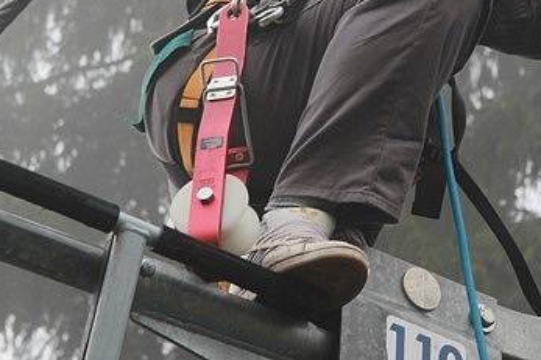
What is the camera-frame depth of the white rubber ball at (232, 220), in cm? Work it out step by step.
Edge pixels: (172, 198), (259, 234)
Real size parallel to the image plane ≈ 11.6 cm
Size in pixels = √((259 − 172)² + (234 − 198)²) = 94 px
Focal length ≈ 3720 px
Distance = focal length × real size / size in pixels = 3720 × 11.6 / 94 = 459.1 cm
